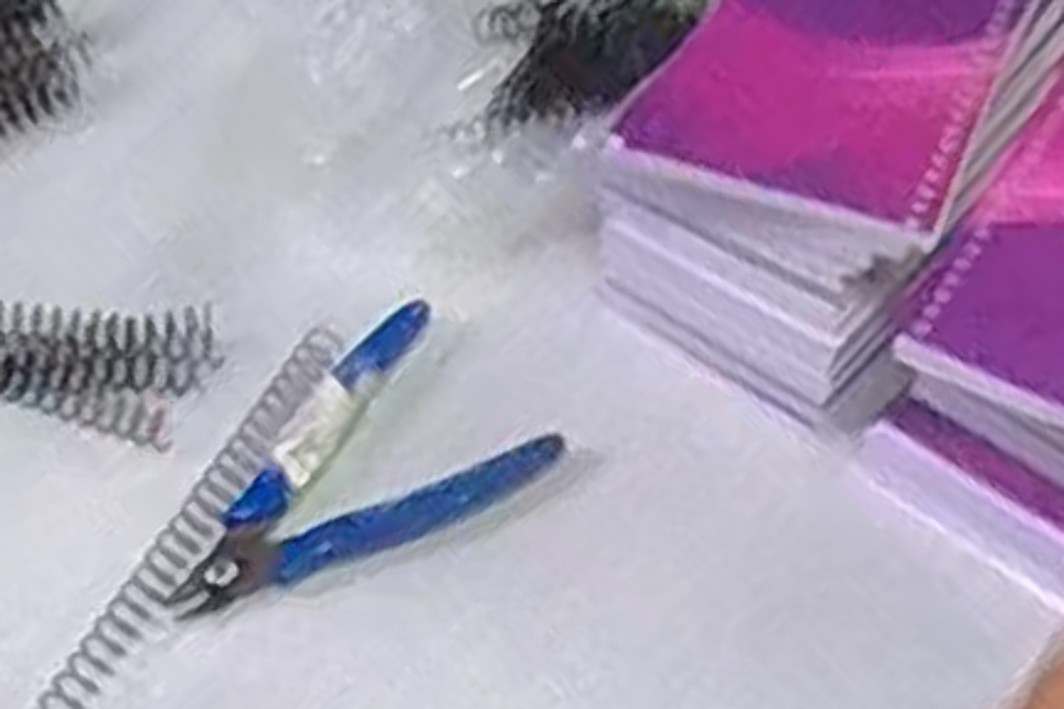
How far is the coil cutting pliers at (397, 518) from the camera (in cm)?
47.0
